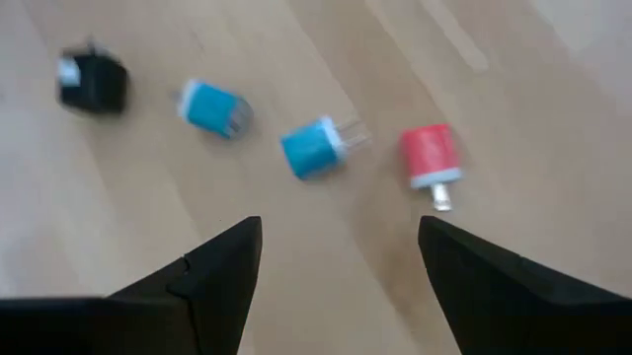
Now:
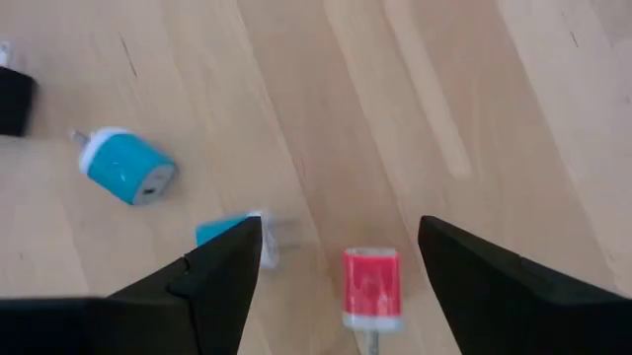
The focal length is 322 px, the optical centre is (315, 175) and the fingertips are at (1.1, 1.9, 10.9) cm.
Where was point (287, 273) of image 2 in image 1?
[354, 169]
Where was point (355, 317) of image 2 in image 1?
[419, 177]
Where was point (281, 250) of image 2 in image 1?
[347, 149]
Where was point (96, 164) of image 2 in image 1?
[192, 108]
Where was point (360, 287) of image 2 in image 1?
[420, 153]
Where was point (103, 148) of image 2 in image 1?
[196, 95]
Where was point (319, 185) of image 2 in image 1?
[366, 95]
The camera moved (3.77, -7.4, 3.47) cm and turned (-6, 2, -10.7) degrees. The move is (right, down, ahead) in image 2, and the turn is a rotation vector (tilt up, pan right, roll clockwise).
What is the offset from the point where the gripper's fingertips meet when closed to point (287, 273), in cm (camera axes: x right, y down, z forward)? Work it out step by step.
Match in image 1: (354, 169)
Lens distortion: small
Without the rotation = (354, 169) rotated by (6, -2, 10.7) degrees = (346, 142)
Parallax in y = 142 − 273 = -131 px
Pixels from centre = 142 − 175 = -33 px
Depth = (focal length × move down − pixels from centre × move ahead) ÷ parallax = (322 × (-7.4) − (-33) × 3.47) ÷ (-131) = (-2382.8 − (-114.51)) ÷ (-131) = -2268.29 ÷ (-131) = 17.3 cm
Right of the camera = (x − centre x) × depth ÷ focal length = (287 − 315) × 17.3 ÷ 322 = -1.5 cm
Down from the camera = (y − centre y) × depth ÷ focal length = (273 − 175) × 17.3 ÷ 322 = 5.3 cm
Offset = (right, down, depth) − fingertips = (-1.5, 5.3, 17.3) − (1.1, 1.9, 10.9) = (-2.6, 3.4, 6.4) cm
Would closing now pinch that exact spot? no
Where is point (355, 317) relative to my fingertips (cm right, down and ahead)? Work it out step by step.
Match in image 1: (419, 177)
Lens distortion: small
Without the rotation = (419, 177) rotated by (6, -2, 10.7) degrees = (408, 162)
Parallax in y = 162 − 317 = -155 px
Pixels from centre = 162 − 175 = -13 px
Depth = (focal length × move down − pixels from centre × move ahead) ÷ parallax = (322 × (-7.4) − (-13) × 3.47) ÷ (-155) = (-2382.8 − (-45.11)) ÷ (-155) = -2337.69 ÷ (-155) = 15.1 cm
Right of the camera = (x − centre x) × depth ÷ focal length = (355 − 315) × 15.1 ÷ 322 = 1.9 cm
Down from the camera = (y − centre y) × depth ÷ focal length = (317 − 175) × 15.1 ÷ 322 = 6.7 cm
Offset = (right, down, depth) − fingertips = (1.9, 6.7, 15.1) − (1.1, 1.9, 10.9) = (0.8, 4.8, 4.2) cm
Would closing now pinch that exact spot? no
